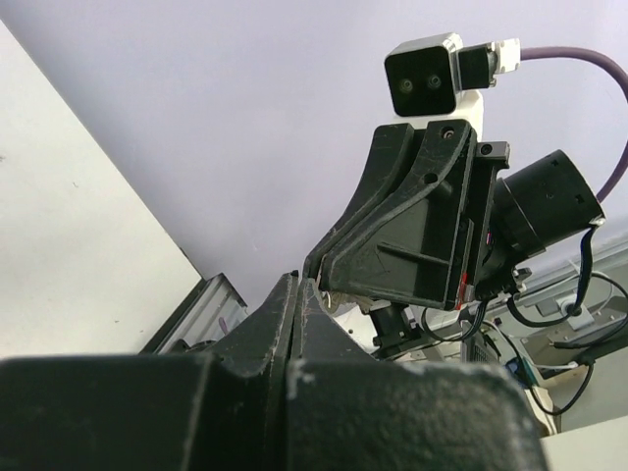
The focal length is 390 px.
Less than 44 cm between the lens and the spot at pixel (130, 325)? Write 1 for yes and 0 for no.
0
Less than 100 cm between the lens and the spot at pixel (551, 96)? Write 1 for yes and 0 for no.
1
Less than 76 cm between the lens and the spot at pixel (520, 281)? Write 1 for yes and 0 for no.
1
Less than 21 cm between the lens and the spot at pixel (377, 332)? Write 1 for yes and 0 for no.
0
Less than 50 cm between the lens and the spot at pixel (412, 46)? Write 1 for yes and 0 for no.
1
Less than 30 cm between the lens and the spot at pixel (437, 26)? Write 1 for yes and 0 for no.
0
